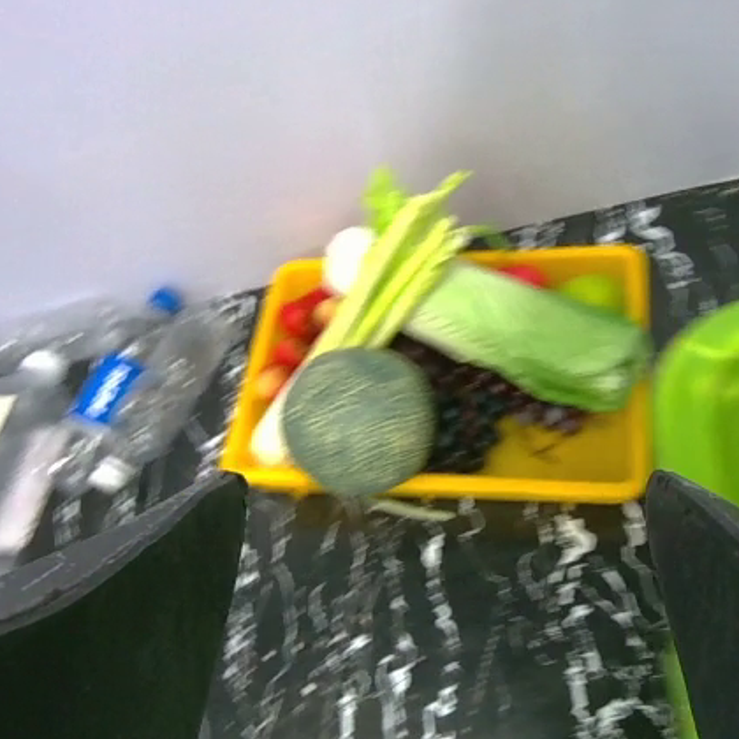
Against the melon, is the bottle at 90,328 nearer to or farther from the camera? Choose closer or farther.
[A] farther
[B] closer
A
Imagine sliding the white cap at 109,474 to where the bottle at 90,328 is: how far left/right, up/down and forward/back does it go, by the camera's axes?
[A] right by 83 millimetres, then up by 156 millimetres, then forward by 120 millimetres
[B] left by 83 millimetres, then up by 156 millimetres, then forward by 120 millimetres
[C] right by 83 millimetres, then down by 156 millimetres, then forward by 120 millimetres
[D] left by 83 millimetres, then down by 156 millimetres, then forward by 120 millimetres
B
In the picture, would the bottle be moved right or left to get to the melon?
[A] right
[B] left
A
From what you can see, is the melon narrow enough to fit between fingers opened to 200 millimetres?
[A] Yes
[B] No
A
